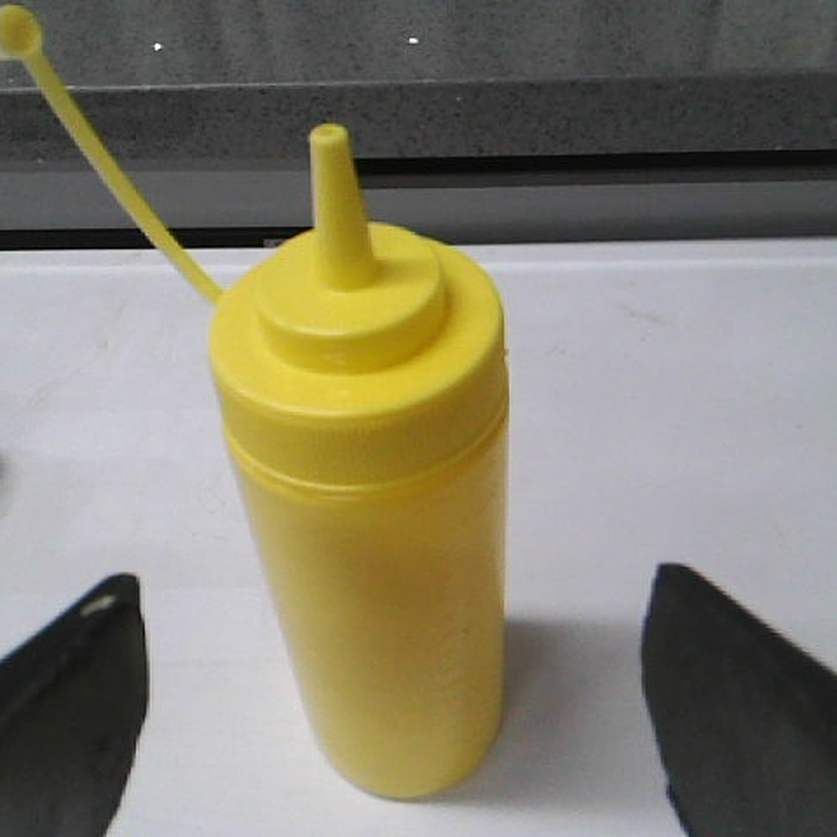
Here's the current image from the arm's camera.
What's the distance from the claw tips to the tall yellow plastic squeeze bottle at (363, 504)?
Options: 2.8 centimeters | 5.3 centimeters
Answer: 5.3 centimeters
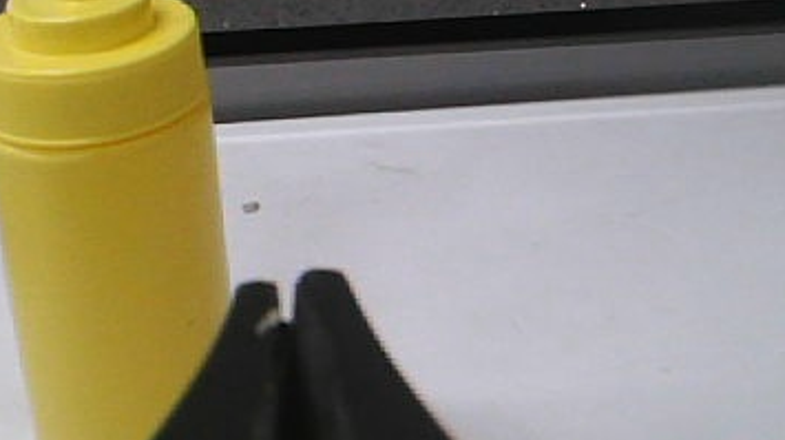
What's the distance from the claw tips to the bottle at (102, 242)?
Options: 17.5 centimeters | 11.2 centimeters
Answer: 17.5 centimeters
